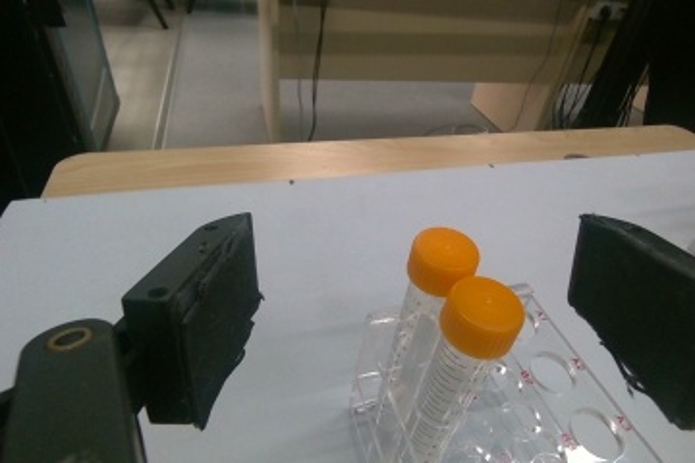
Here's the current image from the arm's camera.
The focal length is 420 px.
Q1. open gripper how much for the orange cap at (483,311)? Answer in a sentence.
A1. A gripper closing on the orange cap at (483,311) needs an opening of about 20mm.

Q2. How far away from the viewer does the orange cap at (483,311) sit? Answer in a sentence.
A2. In camera coordinates, the orange cap at (483,311) has a depth of 108mm.

